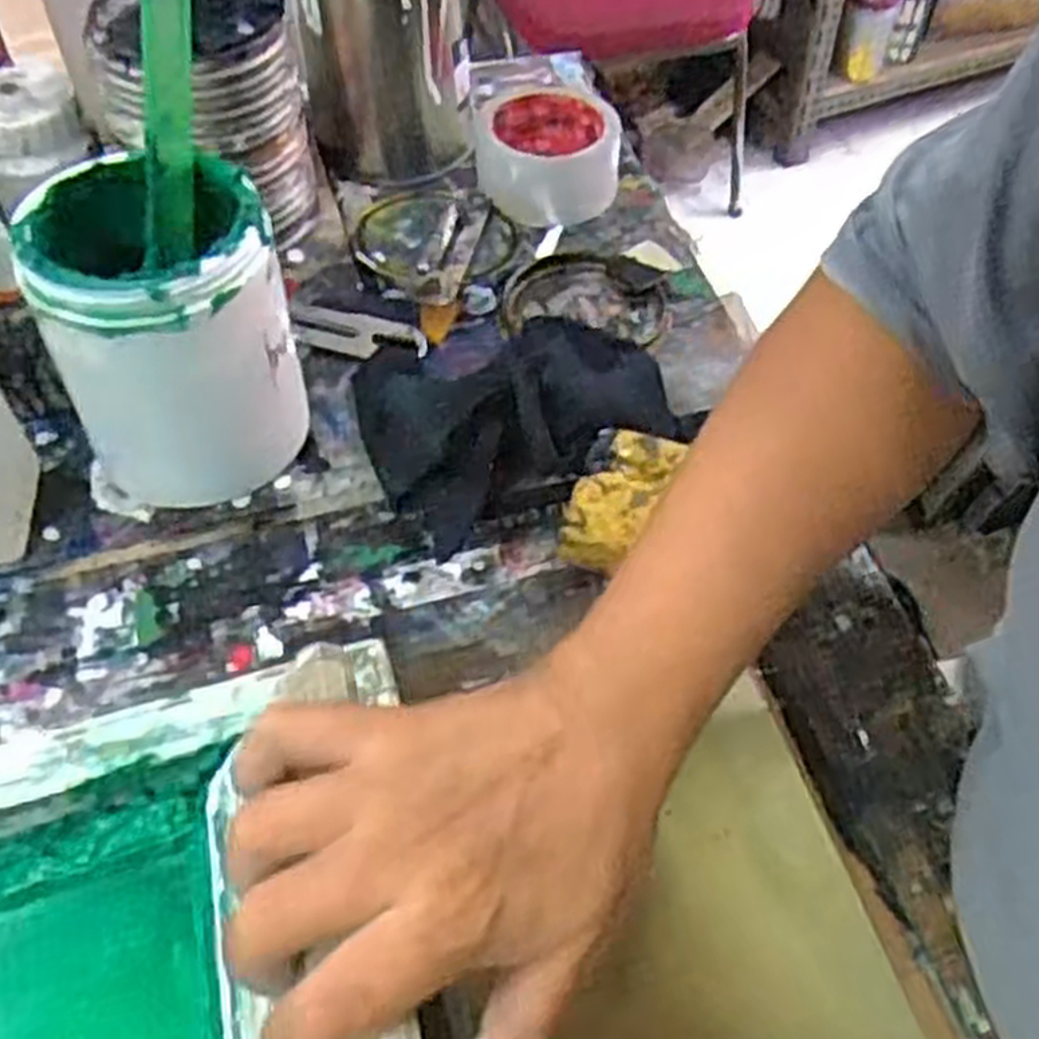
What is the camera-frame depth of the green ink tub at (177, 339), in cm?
49.6
